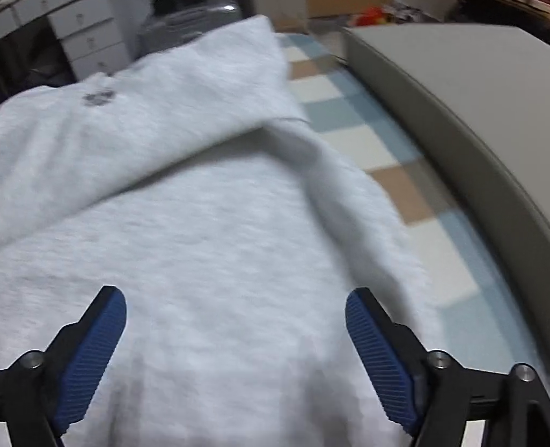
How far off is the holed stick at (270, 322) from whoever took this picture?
I can't answer that: there isn't a holed stick in the photo.

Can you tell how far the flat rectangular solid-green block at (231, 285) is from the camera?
No flat rectangular solid-green block in view, so I can't say.

